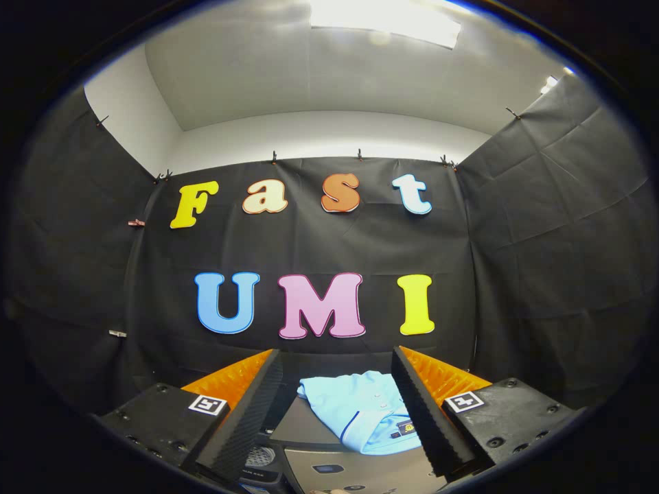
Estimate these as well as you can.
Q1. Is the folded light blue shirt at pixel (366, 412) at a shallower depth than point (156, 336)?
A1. yes

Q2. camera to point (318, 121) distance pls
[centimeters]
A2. Roughly 209.6 cm.

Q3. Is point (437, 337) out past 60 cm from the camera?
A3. yes

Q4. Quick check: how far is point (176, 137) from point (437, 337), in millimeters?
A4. I'd say 3214 mm.

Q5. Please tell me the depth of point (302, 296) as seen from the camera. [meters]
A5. Approximately 0.914 m.

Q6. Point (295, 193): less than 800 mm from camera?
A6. no

